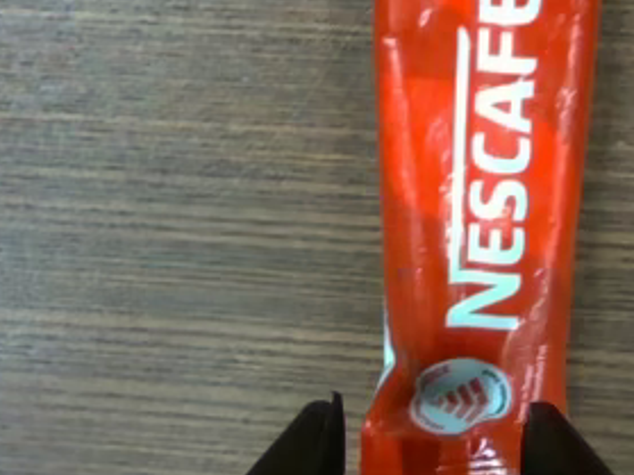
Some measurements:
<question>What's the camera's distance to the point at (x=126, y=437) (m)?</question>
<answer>About 0.137 m.</answer>
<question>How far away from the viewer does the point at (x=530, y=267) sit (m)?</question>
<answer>About 0.093 m.</answer>
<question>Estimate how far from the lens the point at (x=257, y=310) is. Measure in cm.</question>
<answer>About 12.1 cm.</answer>
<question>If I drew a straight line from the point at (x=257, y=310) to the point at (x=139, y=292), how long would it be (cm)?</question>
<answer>About 1.9 cm.</answer>
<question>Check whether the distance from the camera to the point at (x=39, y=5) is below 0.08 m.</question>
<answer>Nope.</answer>
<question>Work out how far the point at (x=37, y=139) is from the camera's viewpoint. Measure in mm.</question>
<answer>About 117 mm.</answer>
